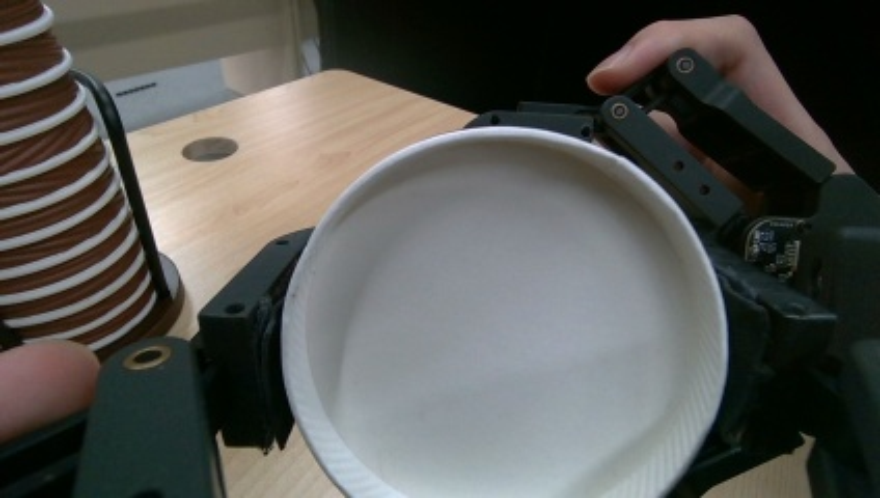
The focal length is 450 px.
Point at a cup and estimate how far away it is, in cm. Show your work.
Location: (499, 312)
Endpoints: (285, 312), (725, 312)
Apparent size = 725 - 285 = 440 px
True size ≈ 7.4 cm
Distance = focal length * true size / apparent size = 450 * 7.4 / 440 = 7.6 cm
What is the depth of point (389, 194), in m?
0.080
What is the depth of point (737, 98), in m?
0.120
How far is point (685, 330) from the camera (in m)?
0.078
